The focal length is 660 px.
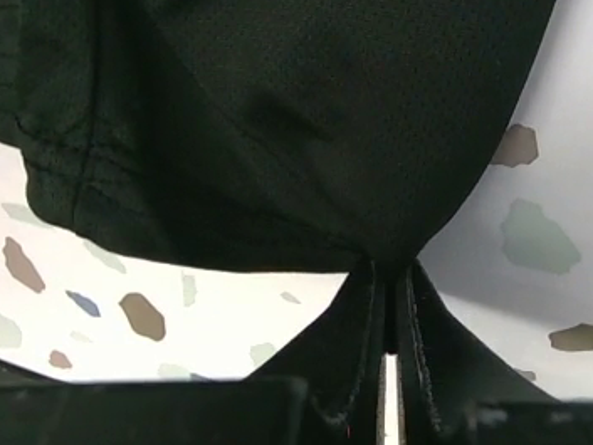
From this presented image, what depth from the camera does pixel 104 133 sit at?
0.15 meters

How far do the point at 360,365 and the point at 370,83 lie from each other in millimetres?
56

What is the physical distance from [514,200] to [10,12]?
11.3 cm

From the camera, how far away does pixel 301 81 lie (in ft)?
0.41

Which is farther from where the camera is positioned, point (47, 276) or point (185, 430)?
point (47, 276)

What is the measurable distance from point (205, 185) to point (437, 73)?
0.06 meters

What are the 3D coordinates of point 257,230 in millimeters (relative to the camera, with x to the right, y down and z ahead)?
(-8, 2, 154)

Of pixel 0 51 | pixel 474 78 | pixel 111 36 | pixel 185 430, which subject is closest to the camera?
pixel 185 430

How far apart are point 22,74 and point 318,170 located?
6.3 centimetres

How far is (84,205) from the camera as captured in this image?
0.531 ft

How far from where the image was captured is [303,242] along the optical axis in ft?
0.50

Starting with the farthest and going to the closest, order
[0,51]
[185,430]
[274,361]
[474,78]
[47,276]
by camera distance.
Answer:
[47,276] → [0,51] → [474,78] → [274,361] → [185,430]

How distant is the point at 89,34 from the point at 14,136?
49 millimetres

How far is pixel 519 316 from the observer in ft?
0.48

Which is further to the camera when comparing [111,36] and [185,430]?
[111,36]

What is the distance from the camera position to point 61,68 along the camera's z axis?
0.14 metres

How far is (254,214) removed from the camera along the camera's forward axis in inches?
6.04

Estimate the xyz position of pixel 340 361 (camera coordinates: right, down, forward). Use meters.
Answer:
(0.006, 0.018, 0.088)

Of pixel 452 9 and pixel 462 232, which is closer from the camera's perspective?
pixel 452 9

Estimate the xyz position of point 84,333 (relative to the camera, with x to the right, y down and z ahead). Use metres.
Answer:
(-0.066, 0.035, 0.222)

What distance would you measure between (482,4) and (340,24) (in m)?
0.03

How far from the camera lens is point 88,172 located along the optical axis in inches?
6.14

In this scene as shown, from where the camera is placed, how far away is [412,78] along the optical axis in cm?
11.7
